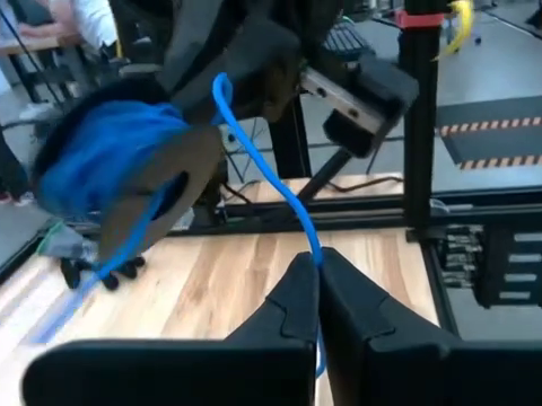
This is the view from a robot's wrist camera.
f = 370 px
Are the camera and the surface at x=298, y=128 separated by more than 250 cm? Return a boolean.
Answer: false
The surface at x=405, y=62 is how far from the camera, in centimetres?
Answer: 46.9 cm
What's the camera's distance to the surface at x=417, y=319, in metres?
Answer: 0.064 m
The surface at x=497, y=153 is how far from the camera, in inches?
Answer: 78.0 in
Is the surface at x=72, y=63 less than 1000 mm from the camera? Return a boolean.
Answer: false
